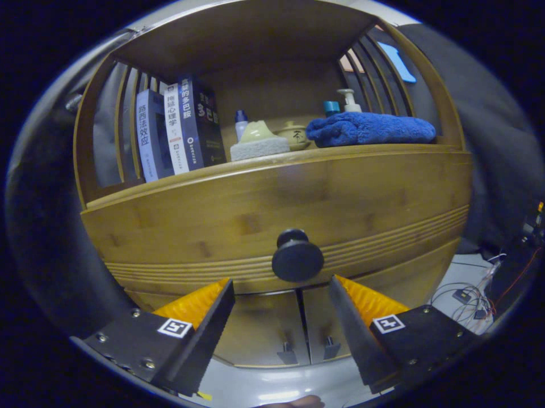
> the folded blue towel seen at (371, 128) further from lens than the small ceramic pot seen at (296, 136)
No
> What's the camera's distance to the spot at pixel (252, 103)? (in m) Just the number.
0.446
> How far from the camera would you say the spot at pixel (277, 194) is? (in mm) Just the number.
145
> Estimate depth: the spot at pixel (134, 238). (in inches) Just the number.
5.9
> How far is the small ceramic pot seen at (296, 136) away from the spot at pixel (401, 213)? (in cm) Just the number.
29.2
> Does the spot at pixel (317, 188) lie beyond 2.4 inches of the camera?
Yes
